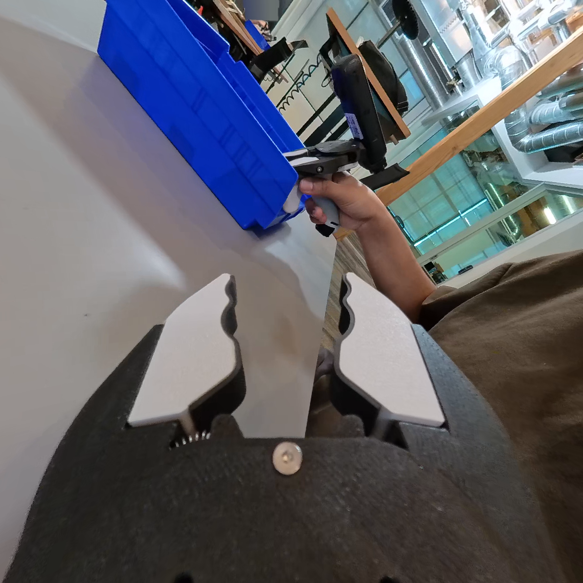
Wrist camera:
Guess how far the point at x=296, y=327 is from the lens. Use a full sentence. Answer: In camera coordinates, the point at x=296, y=327 has a depth of 11.6 inches.
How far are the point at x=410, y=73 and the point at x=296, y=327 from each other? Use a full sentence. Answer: From the point at x=410, y=73 to the point at x=296, y=327 it is 273.0 inches.
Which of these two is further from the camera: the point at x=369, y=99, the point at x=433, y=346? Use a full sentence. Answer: Depth comparison of the point at x=369, y=99 and the point at x=433, y=346: the farther is the point at x=369, y=99.
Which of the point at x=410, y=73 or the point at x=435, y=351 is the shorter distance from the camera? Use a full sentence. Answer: When the point at x=410, y=73 and the point at x=435, y=351 are compared by distance to the camera, the closer is the point at x=435, y=351.
